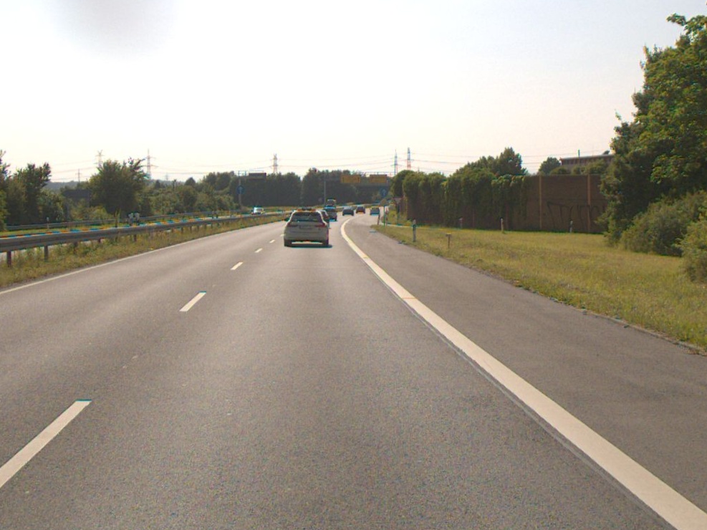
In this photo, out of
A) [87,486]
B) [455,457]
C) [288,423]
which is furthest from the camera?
[288,423]

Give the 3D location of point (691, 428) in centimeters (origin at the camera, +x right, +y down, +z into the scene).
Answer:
(247, 114, 861)

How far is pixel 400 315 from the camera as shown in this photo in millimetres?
17676

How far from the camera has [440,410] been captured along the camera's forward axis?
9234 millimetres

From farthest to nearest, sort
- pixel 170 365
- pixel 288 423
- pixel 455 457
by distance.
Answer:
pixel 170 365, pixel 288 423, pixel 455 457

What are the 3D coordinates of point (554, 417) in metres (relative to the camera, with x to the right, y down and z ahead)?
(1.53, 1.11, 8.96)

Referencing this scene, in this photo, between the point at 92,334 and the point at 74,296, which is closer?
the point at 92,334

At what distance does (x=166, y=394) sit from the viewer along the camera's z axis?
9.84m

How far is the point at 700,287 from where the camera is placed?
2415 cm

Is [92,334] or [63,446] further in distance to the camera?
[92,334]

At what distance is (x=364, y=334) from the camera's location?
14779 millimetres

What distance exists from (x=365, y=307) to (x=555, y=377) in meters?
8.18

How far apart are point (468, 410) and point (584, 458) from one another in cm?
195

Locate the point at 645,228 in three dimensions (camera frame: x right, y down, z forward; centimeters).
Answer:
(1516, -179, 6063)

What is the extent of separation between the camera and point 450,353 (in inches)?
508

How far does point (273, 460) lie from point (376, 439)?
99cm

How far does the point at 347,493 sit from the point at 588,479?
1.43 meters

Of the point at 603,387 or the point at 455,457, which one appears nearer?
the point at 455,457

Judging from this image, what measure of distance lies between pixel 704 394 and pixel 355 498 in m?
4.83

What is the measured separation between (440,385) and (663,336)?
5.00 meters

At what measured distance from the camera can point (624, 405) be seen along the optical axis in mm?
9578

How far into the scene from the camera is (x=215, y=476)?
268 inches

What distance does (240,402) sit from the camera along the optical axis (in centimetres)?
938
